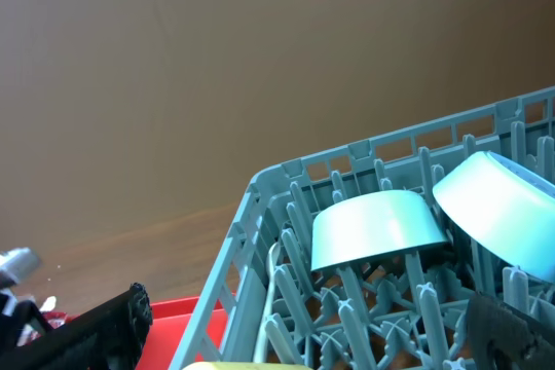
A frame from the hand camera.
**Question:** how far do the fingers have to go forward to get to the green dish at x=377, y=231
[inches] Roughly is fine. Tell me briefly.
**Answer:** It's 6 in.

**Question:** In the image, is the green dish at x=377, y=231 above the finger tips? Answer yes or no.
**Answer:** Yes.

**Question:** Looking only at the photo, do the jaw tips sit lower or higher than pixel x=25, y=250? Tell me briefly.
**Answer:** In the photo, the jaw tips appear lower than pixel x=25, y=250.

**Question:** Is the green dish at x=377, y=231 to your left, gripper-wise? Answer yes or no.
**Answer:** no

